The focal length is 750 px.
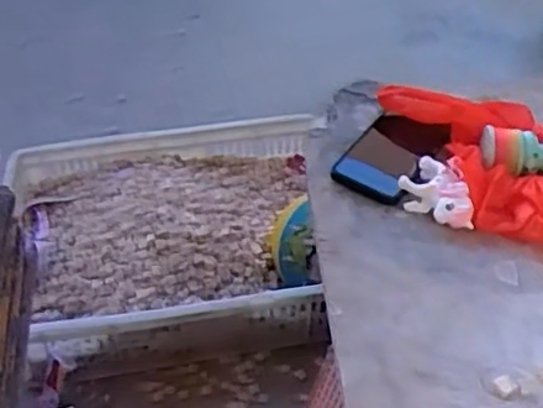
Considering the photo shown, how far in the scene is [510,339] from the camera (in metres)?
0.673

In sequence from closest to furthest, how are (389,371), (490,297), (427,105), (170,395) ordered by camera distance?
(389,371) < (490,297) < (427,105) < (170,395)

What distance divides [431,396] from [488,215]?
22.3 centimetres

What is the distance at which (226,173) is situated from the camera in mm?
1382

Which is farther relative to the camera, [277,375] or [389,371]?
[277,375]

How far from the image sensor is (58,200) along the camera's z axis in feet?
4.245

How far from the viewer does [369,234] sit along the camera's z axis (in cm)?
76.4

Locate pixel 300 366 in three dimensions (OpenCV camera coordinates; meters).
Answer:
(0.048, 0.267, 1.237)

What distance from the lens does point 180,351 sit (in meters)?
1.185

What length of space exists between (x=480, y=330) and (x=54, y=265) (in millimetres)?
728

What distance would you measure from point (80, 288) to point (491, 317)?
2.204 feet

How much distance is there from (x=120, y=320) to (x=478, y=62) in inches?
47.07

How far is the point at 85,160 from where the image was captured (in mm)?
1329

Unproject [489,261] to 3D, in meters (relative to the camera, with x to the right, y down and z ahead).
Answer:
(0.217, 0.057, 0.745)

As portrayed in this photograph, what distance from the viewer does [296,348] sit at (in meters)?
1.254

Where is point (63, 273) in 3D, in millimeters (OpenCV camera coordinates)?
(-320, 107, 1170)

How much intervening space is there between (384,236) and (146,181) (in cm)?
62.7

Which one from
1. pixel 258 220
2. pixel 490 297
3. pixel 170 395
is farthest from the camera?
pixel 258 220

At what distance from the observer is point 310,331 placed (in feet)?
4.066

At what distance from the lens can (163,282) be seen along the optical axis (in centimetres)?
112.9

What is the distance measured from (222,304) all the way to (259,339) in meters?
0.120

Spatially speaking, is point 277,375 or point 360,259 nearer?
point 360,259

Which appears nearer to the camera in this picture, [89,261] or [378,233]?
[378,233]
